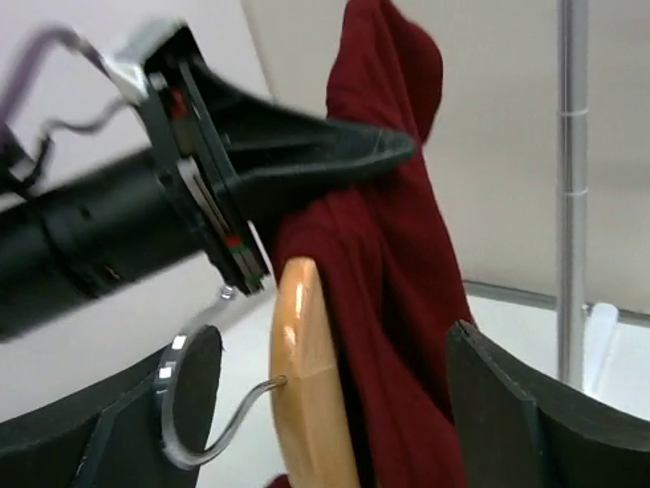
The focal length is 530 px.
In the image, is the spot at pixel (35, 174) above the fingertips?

yes

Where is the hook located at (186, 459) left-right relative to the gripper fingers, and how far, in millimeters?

32 left

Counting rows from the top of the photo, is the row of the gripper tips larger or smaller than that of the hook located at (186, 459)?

smaller

